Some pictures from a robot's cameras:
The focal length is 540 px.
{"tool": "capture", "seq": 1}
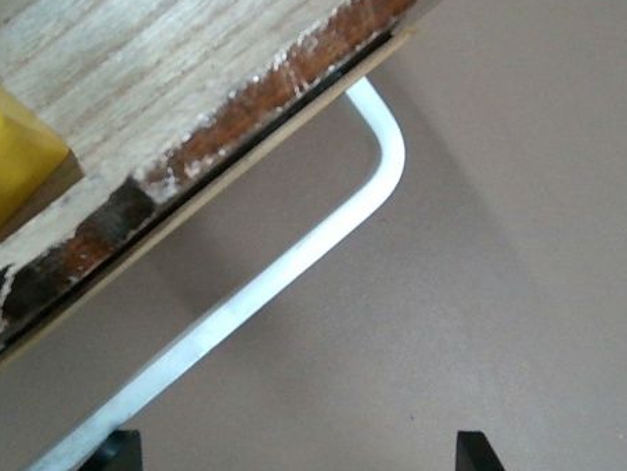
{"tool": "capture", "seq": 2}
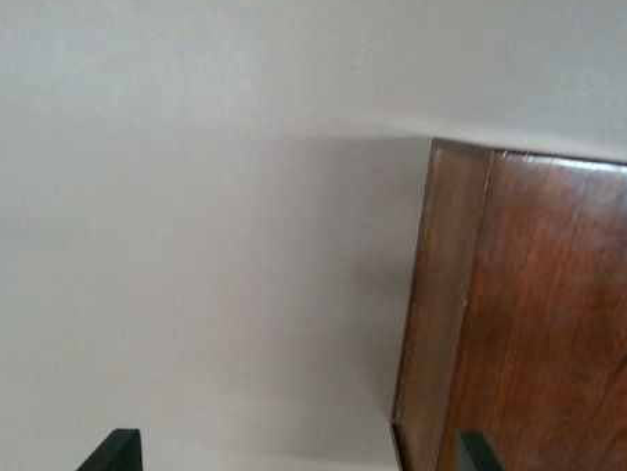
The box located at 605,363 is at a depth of 398 mm.
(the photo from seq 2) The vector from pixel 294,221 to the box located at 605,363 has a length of 335 mm.
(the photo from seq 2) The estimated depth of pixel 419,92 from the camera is 565 mm.
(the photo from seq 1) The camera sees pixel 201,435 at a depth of 290 mm.
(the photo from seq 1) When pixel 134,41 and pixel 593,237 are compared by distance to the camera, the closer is pixel 134,41.
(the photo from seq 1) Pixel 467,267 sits 308 mm from the camera.
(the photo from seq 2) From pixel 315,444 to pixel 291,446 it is 31 mm.
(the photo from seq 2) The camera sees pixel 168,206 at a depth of 596 mm.
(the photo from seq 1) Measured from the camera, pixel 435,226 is 306 mm away.
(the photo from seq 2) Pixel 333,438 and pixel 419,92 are 418 mm apart.
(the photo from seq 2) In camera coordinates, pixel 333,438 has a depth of 651 mm.
